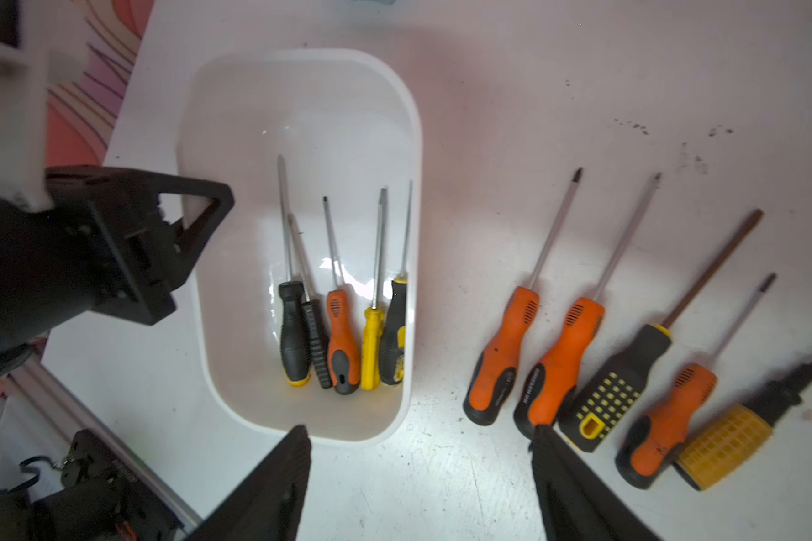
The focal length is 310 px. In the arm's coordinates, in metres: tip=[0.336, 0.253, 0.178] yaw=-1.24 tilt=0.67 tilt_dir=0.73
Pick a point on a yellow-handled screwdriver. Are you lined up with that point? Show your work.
Yellow-handled screwdriver: at (722, 443)
Spot straight below the gripper: (485, 369)
Gap right in the picture ≈ 0.138 m
Gap up in the picture ≈ -0.033 m
Picture right, in the arm's axes = (cos(yaw), sin(yaw)) = (cos(-1.24), sin(-1.24)) = (0.325, -0.946)
Picture up, in the arm's axes = (-sin(yaw), cos(yaw)) = (0.946, 0.325)
Move = gap right × picture right + gap up × picture up = 0.138 × (0.325, -0.946) + (-0.033) × (0.946, 0.325) = (0.014, -0.141) m
New position = tip + move = (0.336, 0.253) + (0.014, -0.141) = (0.350, 0.112) m
Length of the move = √(0.014² + (-0.141)²) = 0.142 m
Lined up (within 0.02 m)? 0.142 ≥ 0.02, so no
